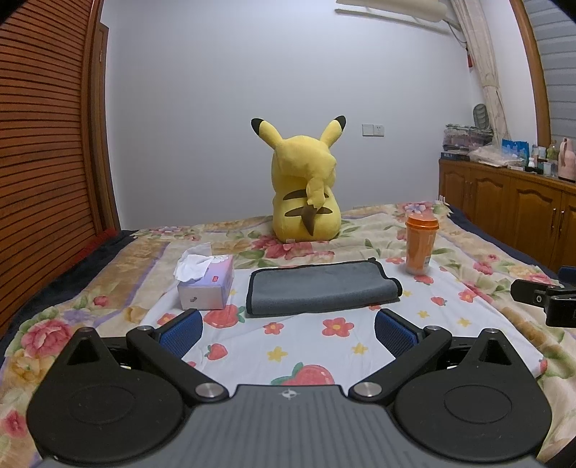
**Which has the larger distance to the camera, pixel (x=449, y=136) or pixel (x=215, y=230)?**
Pixel (x=449, y=136).

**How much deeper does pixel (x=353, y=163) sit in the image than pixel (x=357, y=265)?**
~119.5 cm.

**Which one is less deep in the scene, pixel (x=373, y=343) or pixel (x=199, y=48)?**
Pixel (x=373, y=343).

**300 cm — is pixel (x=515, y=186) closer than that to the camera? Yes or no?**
Yes.

